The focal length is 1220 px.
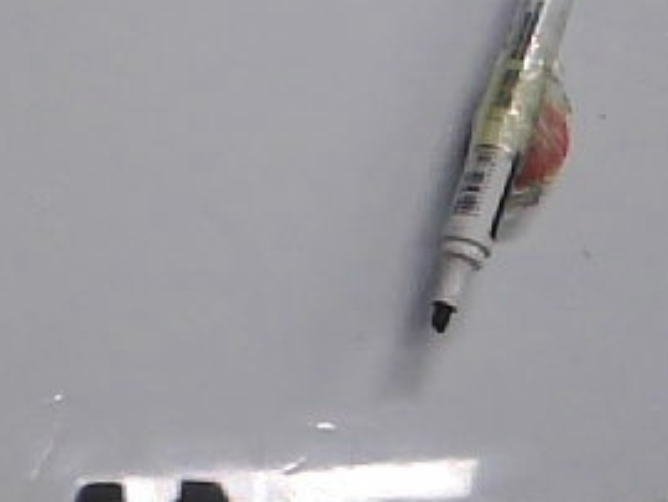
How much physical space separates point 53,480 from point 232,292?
0.074 m

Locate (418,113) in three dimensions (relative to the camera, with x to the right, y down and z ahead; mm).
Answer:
(26, -43, 385)

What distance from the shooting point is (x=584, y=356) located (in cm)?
37.7

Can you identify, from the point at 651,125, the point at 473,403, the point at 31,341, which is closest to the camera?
the point at 31,341

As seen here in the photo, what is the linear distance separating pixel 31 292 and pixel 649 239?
0.616 ft

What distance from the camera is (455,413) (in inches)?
14.28

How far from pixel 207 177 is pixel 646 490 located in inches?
6.08

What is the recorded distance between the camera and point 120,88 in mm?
364

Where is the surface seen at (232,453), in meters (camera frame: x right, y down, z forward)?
(-0.028, 0.057, 0.344)

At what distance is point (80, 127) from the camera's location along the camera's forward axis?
35.7cm

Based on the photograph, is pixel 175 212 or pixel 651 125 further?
pixel 651 125

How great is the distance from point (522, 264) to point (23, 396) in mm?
153

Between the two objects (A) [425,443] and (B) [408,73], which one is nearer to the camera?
(A) [425,443]

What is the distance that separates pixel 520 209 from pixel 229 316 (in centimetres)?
9.6

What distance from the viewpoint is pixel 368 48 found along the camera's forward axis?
1.270 ft

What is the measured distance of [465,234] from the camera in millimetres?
351

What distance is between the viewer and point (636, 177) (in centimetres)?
39.7

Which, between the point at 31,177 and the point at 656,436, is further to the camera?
the point at 656,436

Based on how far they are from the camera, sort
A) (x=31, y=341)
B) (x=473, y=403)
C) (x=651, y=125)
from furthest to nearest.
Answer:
1. (x=651, y=125)
2. (x=473, y=403)
3. (x=31, y=341)

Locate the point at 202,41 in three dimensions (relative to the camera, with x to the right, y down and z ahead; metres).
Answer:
(-0.040, -0.065, 0.374)

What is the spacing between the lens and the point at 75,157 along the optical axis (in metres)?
0.354

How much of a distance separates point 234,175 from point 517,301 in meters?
0.092

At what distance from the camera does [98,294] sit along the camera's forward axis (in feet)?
1.133
